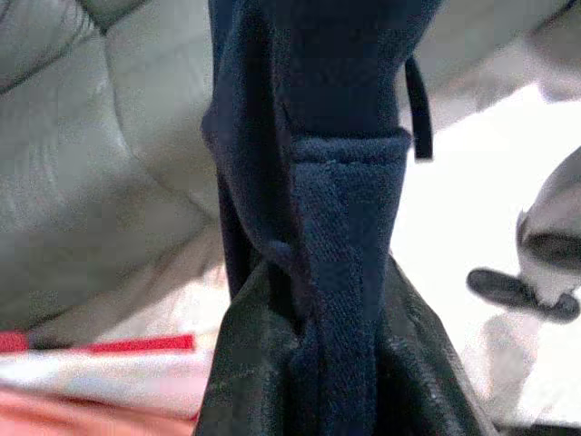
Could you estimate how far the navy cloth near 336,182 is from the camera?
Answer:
0.056 metres
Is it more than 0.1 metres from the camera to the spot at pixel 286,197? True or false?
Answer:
False
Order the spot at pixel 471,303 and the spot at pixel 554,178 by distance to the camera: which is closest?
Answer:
The spot at pixel 554,178
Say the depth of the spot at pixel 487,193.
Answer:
0.755 metres
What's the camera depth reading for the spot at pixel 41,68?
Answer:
0.807 metres
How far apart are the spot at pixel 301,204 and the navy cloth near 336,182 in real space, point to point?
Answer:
0.006 metres
